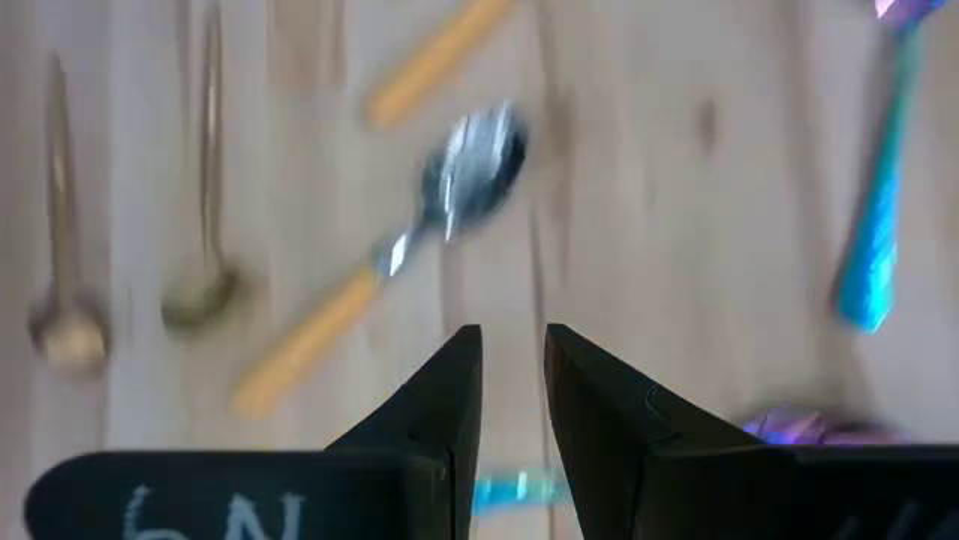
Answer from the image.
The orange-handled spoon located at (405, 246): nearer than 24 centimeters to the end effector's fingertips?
yes
